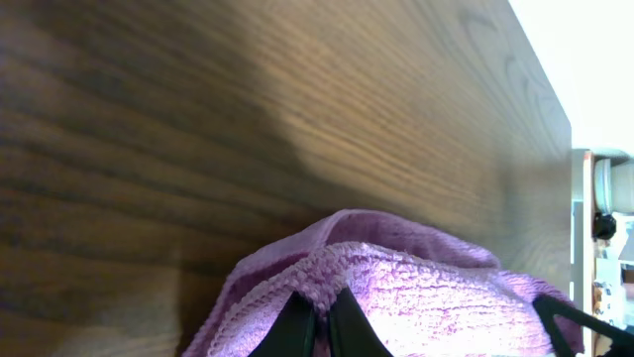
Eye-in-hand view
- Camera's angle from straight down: 44 deg
